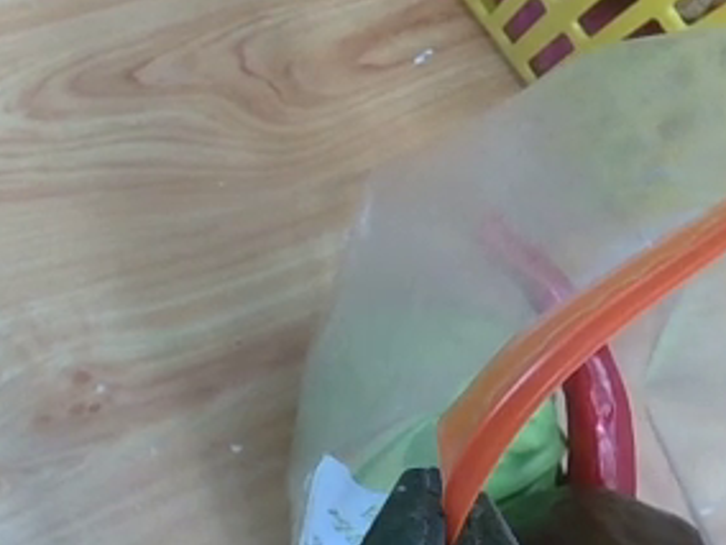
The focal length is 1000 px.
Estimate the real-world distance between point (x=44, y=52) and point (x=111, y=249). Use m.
0.073 meters.
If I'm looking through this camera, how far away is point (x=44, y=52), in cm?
37.2 centimeters.
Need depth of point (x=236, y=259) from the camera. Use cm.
37.4 centimeters.
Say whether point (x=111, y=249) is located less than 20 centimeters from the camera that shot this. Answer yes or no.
No.
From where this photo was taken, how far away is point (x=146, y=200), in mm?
370 millimeters.
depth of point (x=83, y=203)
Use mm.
365 millimeters.
